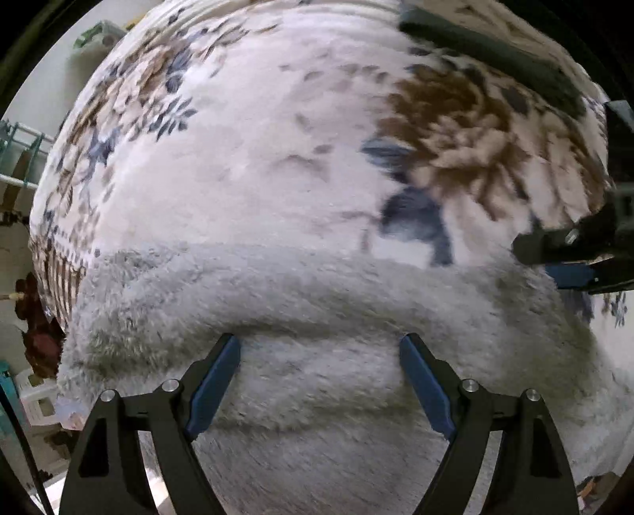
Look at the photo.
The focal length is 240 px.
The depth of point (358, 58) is 174 millimeters.
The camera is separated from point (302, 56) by 179 millimeters.
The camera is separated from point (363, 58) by 174 millimeters.
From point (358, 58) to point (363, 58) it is 5 millimeters.
